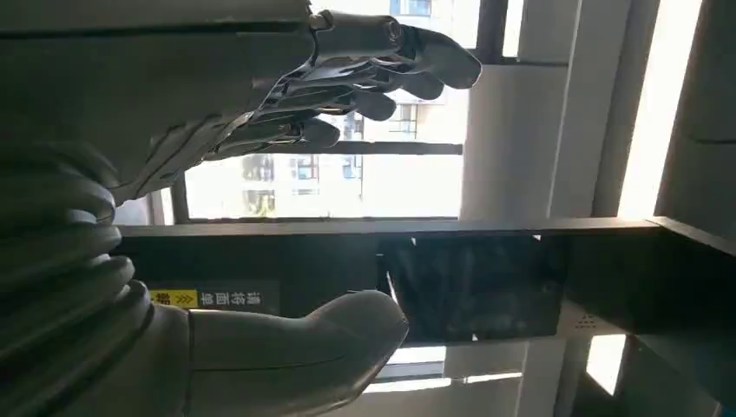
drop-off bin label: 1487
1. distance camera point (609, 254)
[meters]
0.427 meters
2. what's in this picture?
a dark robot hand with its fingers and thumb spread reaches near a black frame with a dark glossy panel, with bright windows behind it.
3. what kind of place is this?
indoors, by bright windows
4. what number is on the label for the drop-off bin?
the drop-off bin label is 1487.
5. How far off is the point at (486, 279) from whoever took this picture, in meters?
0.406 meters
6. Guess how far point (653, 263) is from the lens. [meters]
0.439 meters
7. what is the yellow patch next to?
it's next to some light-coloured printed characters on a dark surface.
